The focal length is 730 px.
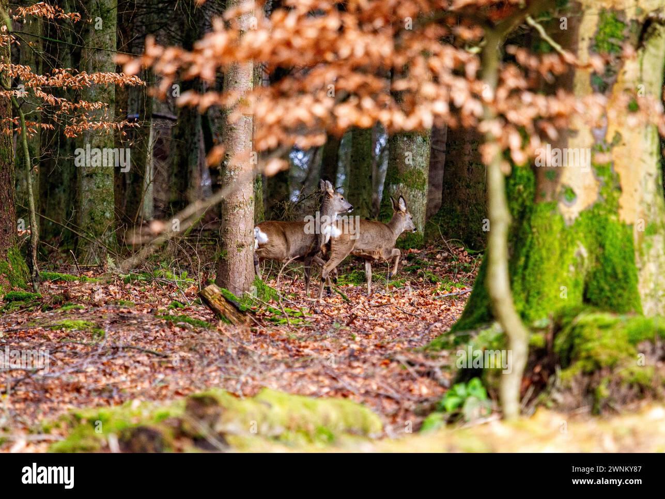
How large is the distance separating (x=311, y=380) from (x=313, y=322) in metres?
3.23

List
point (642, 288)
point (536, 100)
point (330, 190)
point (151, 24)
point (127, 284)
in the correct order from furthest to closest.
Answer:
point (151, 24) → point (330, 190) → point (127, 284) → point (642, 288) → point (536, 100)

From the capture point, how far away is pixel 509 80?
4.94 meters

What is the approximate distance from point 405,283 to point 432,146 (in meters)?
12.5

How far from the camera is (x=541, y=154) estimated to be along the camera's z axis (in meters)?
5.47

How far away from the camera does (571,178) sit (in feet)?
19.6

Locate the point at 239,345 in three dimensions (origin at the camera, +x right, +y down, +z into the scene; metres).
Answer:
(-0.98, 1.01, 7.68)

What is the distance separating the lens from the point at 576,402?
4.99 m

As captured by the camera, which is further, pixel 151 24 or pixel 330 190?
pixel 151 24

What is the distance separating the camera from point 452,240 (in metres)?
16.1

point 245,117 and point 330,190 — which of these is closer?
point 245,117

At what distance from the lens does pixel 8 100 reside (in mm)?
10909

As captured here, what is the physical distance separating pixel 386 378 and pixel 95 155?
434 inches

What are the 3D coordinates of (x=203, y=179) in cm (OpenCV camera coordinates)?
(-579, -314, 3284)

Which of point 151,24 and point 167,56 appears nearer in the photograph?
point 167,56

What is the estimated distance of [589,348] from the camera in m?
5.12

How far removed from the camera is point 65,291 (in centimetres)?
1041

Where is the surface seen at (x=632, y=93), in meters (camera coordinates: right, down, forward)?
(2.45, -1.28, 5.97)

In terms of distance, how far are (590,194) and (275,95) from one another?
2768 millimetres

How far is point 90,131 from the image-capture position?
1540 centimetres

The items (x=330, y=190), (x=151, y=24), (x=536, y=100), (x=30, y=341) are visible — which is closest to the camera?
(x=536, y=100)

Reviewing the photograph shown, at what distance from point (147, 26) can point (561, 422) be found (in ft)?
59.4

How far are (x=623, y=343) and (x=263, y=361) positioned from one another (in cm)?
340
